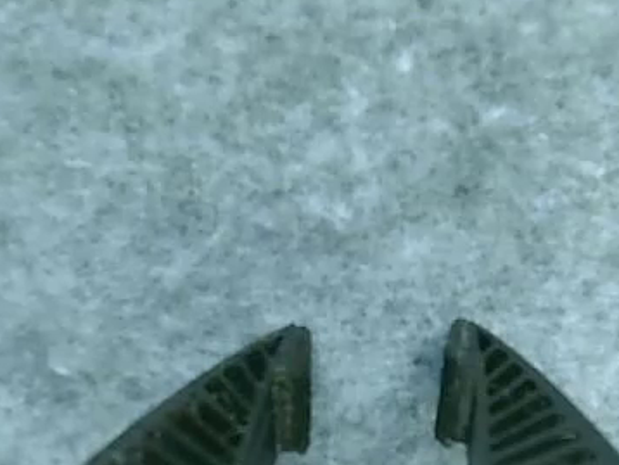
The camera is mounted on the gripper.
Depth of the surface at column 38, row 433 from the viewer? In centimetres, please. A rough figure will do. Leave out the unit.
12

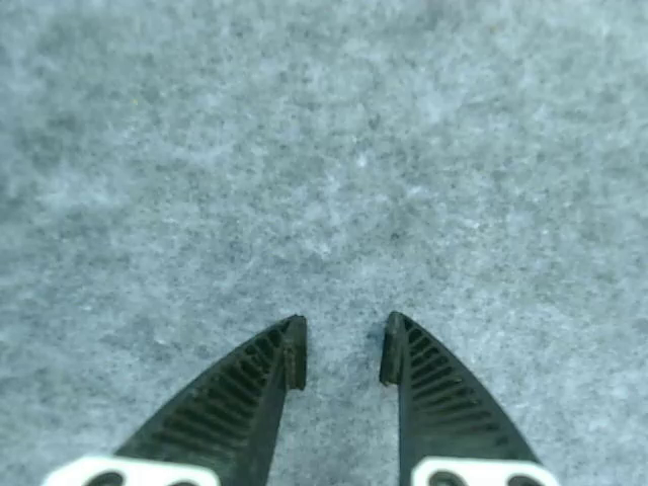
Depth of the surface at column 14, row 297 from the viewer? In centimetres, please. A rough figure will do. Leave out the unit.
11

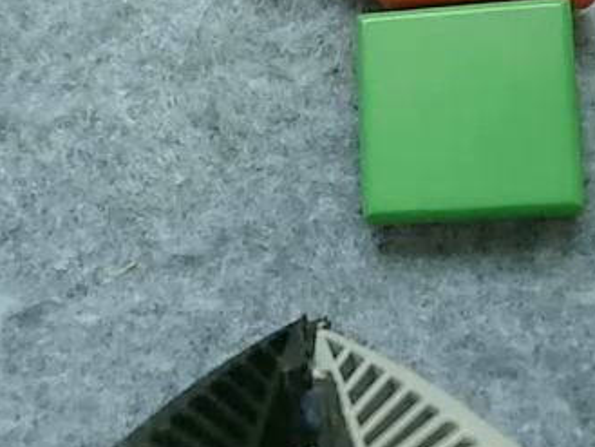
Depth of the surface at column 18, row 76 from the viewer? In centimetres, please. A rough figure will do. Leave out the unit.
16

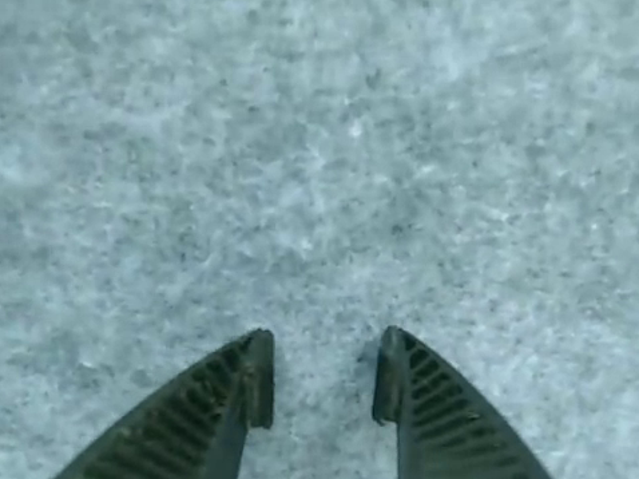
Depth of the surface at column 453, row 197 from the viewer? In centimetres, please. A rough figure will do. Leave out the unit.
12

